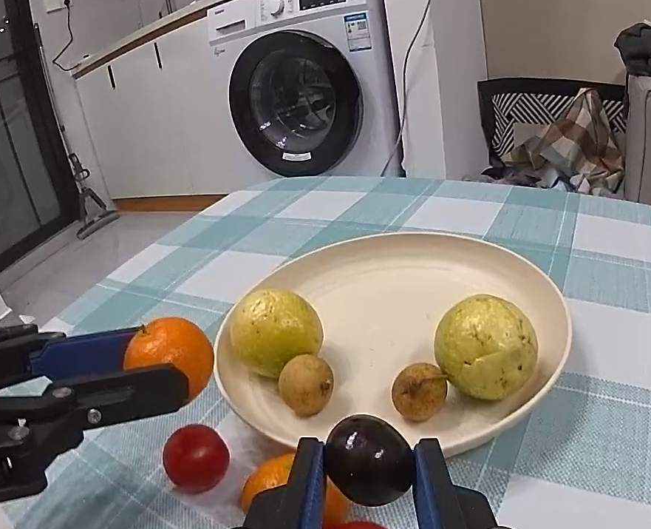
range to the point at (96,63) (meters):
2.10
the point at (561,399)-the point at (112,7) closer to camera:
point at (561,399)
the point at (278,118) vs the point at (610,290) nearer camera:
point at (610,290)
